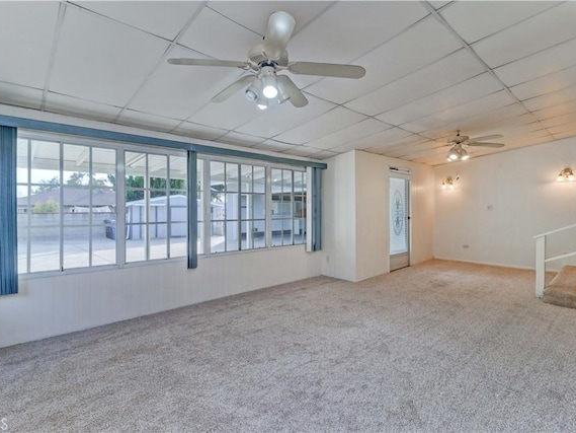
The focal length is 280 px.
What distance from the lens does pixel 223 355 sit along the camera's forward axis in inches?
104

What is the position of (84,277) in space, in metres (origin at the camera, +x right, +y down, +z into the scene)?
(-2.40, 0.72, 3.26)

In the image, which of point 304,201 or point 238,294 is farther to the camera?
point 304,201

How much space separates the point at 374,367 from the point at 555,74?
3182mm

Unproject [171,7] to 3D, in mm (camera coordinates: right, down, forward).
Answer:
(-691, -1230, 1656)

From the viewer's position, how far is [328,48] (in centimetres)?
213

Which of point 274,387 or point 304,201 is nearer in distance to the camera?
point 274,387

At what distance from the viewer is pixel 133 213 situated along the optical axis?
12.1 ft

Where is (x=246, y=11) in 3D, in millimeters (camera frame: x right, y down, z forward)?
(-256, -1240, 1720)

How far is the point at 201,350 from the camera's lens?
274 cm

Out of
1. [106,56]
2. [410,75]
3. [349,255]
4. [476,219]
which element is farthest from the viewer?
[476,219]

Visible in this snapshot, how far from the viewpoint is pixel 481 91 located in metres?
3.04

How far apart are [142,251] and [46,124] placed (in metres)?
1.78

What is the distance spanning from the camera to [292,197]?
5.59 m

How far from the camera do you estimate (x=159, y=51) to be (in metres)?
2.06

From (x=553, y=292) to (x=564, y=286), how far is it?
371 millimetres

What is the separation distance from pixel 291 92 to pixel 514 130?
14.3 feet

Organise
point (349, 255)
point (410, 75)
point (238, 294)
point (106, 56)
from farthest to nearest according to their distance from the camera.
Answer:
point (349, 255), point (238, 294), point (410, 75), point (106, 56)

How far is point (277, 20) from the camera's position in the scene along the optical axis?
1.51 metres

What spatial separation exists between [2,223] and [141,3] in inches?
104

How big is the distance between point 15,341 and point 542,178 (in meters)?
8.80

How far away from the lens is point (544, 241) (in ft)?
14.3

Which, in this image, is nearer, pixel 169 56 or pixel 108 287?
pixel 169 56
